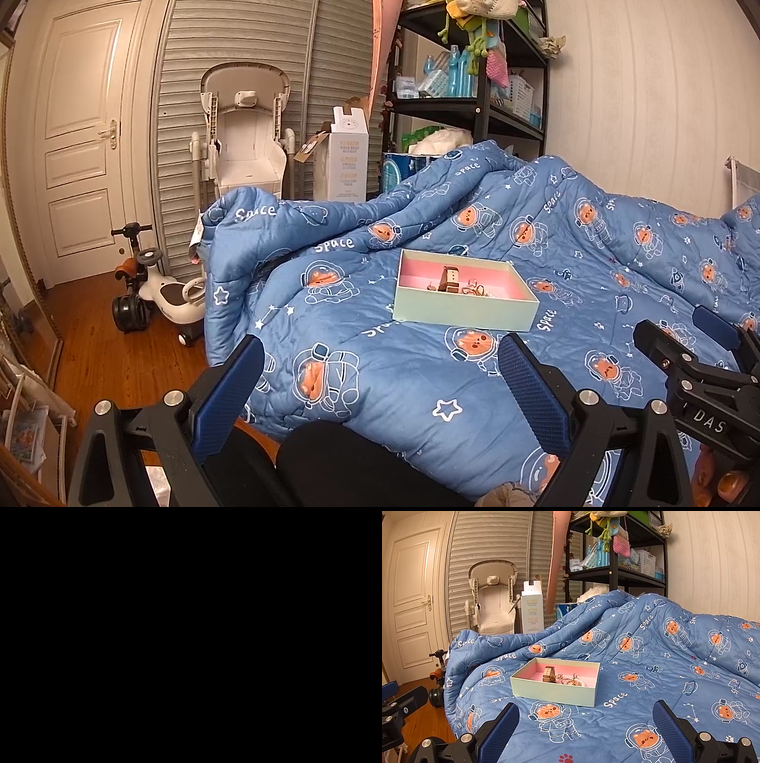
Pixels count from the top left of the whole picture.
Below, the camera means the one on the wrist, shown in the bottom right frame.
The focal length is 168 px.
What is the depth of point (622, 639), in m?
0.606
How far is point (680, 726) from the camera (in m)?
0.073
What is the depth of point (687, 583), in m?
1.199
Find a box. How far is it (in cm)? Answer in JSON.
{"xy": [557, 693], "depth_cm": 35.1}
